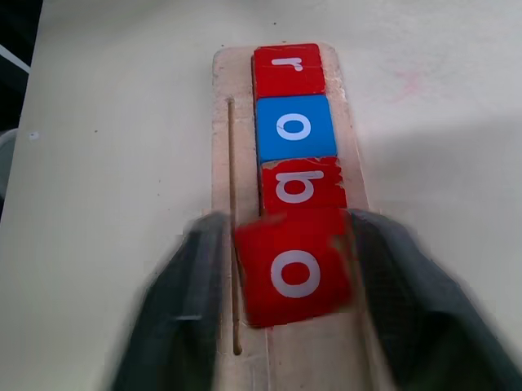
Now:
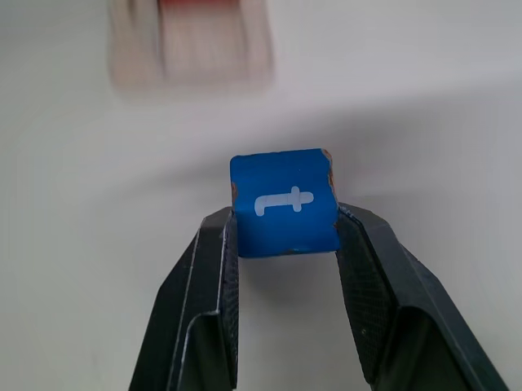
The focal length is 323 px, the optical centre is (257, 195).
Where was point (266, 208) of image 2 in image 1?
moved
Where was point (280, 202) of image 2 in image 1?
moved
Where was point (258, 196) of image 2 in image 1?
moved
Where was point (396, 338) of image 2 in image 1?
on the gripper
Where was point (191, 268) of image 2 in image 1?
on the gripper
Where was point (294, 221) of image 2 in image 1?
moved
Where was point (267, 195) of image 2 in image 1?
moved
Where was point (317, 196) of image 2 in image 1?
moved
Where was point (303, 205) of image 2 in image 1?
moved
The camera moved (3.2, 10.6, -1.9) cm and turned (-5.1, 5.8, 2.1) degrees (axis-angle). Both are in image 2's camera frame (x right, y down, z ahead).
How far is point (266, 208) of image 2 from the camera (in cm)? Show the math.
Match in image 1: it moved, so can't triangulate
Estimated depth ~ 9.2 cm
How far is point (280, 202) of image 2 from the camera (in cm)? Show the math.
Match in image 1: it moved, so can't triangulate
Estimated depth ~ 9.2 cm
